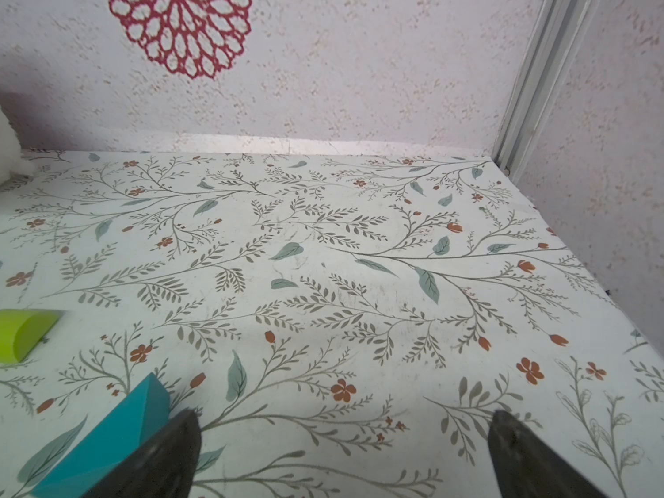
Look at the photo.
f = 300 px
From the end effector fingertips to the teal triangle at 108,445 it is 0.121 metres.
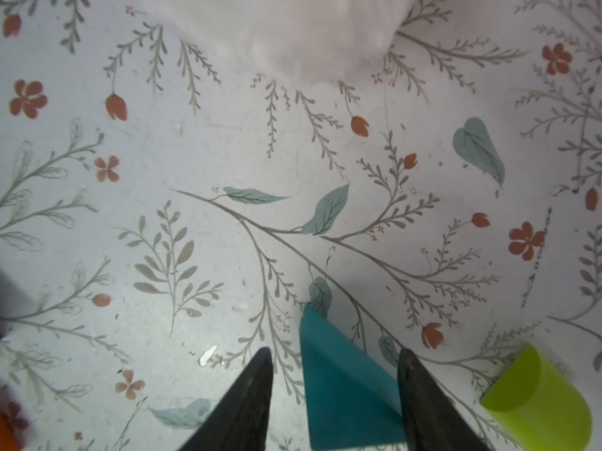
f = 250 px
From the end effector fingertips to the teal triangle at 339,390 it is 0.008 metres.
